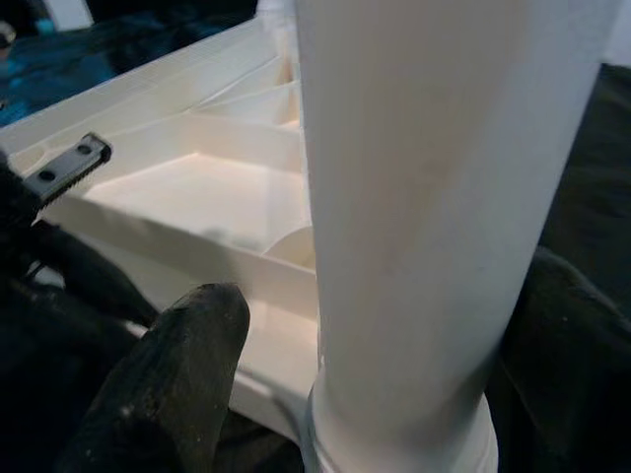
**Question:** I'm checking: point (383, 456) further than 8 inches from the camera? Yes or no?
**Answer:** no

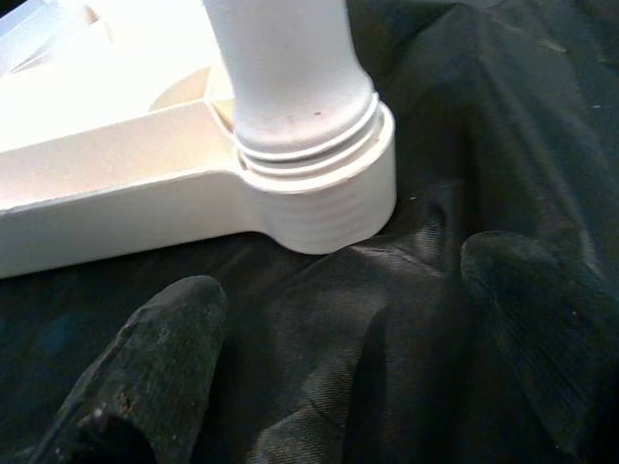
**Question:** I'm checking: point (190, 227) further than 4.1 inches from the camera? Yes or no?
**Answer:** yes

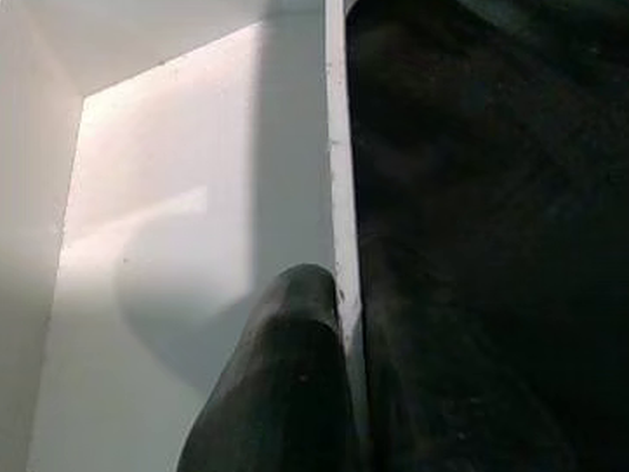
**Question:** I'm checking: point (277, 415) further than 4 inches from the camera? Yes or no?
**Answer:** no

